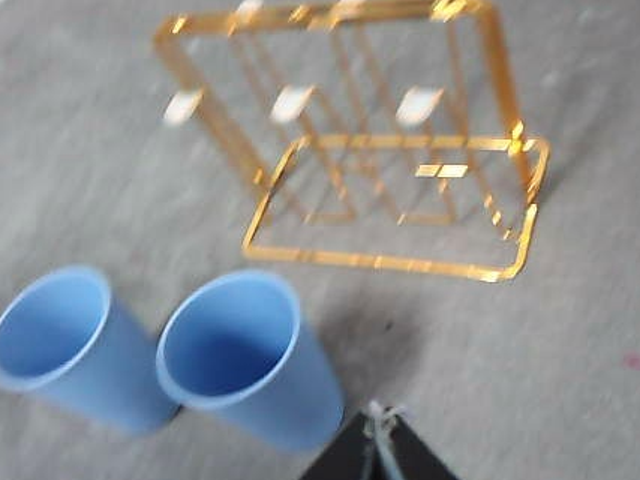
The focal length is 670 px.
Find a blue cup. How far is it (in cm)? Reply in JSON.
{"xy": [240, 357], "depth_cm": 42.9}
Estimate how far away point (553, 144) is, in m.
0.507
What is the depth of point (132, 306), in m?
0.547
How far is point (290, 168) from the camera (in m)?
0.583
